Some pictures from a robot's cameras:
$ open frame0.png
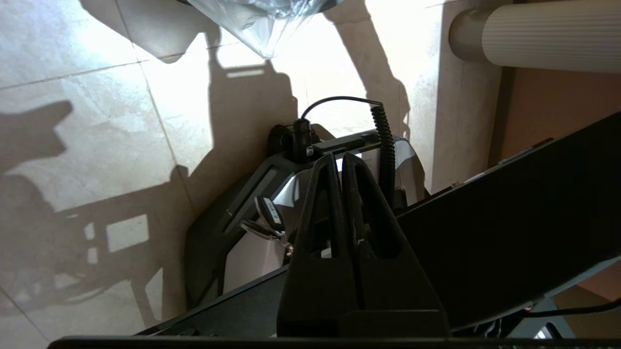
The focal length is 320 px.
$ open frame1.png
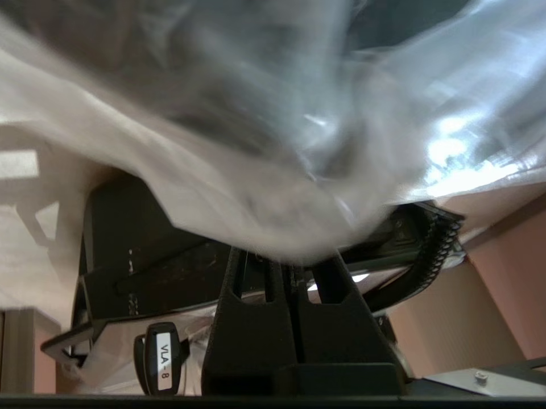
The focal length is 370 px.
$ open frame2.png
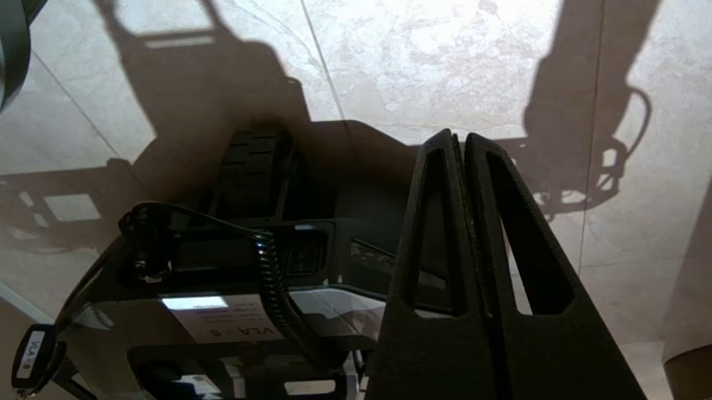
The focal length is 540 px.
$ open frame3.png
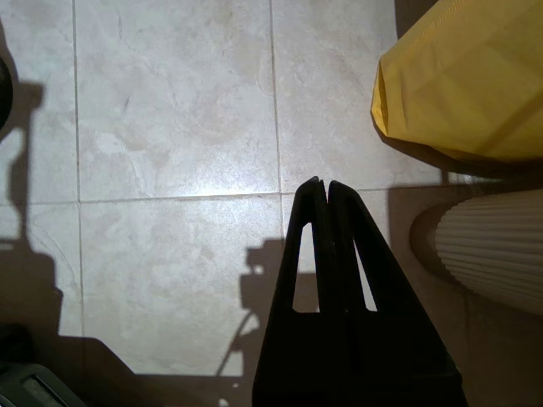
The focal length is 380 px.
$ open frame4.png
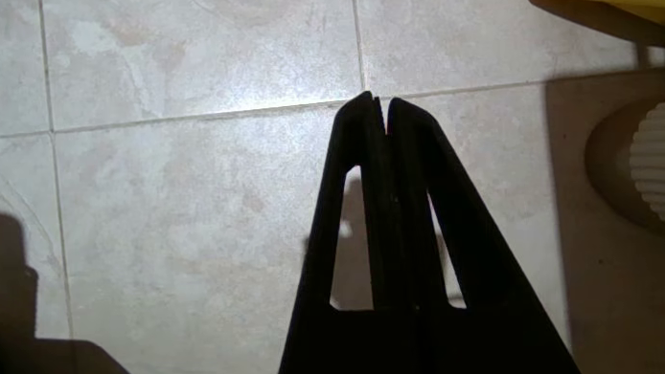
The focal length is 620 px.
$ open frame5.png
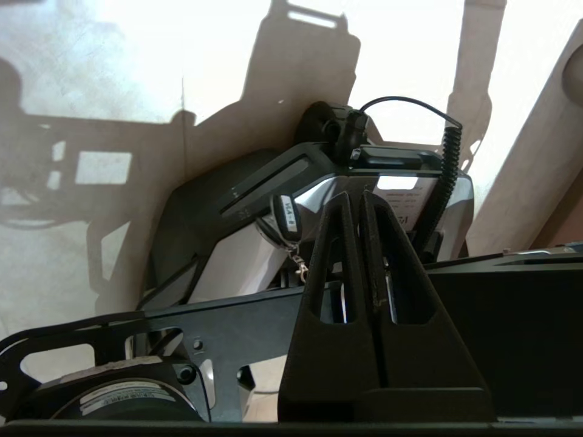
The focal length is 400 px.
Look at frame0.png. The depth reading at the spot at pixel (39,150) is 460 mm.
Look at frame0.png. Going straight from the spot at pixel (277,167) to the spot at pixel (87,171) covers 313 mm.
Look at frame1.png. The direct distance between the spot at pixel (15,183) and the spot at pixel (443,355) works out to 1205 mm.
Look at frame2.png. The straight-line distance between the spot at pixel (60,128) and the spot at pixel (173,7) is 248 mm.
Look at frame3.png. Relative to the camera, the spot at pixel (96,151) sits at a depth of 594 mm.
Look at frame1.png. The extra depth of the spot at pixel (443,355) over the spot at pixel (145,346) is 877 mm.
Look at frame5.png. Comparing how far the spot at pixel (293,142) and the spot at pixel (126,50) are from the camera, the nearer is the spot at pixel (126,50).
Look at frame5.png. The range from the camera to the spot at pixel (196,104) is 588 mm.
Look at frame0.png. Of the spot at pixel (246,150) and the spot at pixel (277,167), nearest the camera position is the spot at pixel (277,167).
